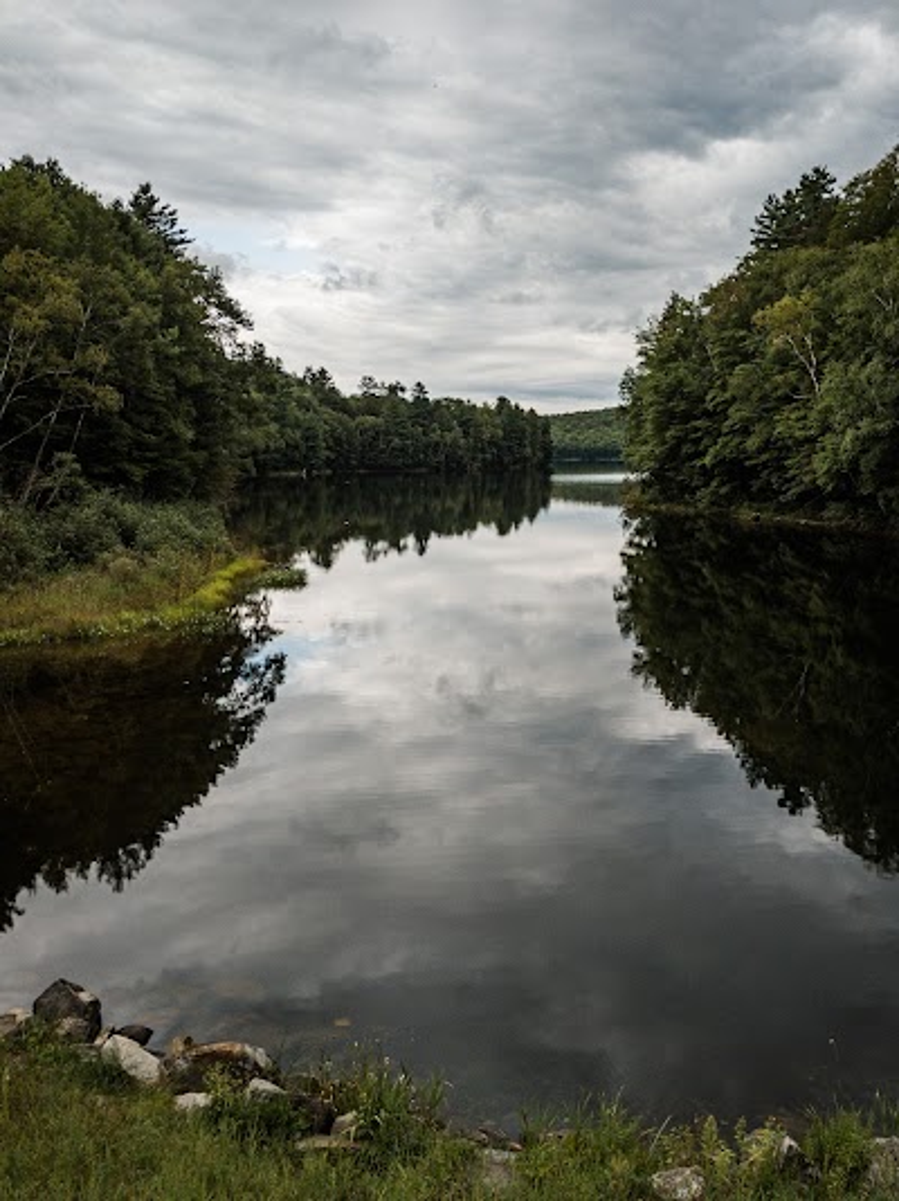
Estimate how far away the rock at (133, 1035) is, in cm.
928.9
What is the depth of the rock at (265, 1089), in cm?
752.0
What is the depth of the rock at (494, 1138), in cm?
766.0
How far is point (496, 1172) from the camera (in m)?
6.836
